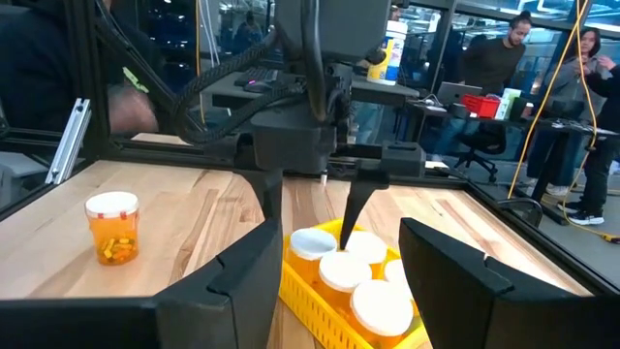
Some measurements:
If the goal is to get the orange pill bottle located at (112, 214) nearer the photo's vertical midline, should I tap its right or left side?
left

Would the orange pill bottle located at (112, 214) be right of centre in a horizontally flipped copy of this image?
yes

